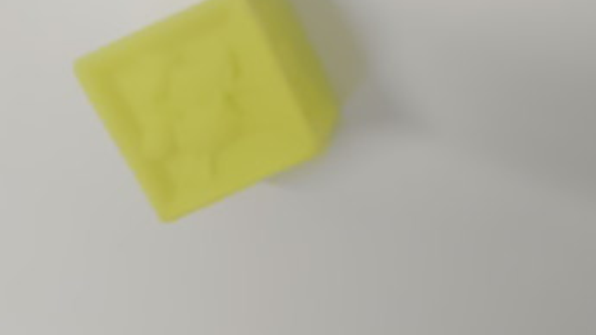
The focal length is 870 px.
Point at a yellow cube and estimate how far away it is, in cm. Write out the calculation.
Position in the image: (211, 99)
Edges: (117, 143), (314, 53)
Apparent size = sqrt((314 - 117)^2 + (143 - 53)^2) = 217 px
Real size: about 6.9 cm
Distance from the camera = focal length * real size / apparent size = 870 * 6.9 / 217 = 27.7 cm
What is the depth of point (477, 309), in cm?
32.8
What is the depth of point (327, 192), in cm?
31.6
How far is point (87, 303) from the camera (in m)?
0.330
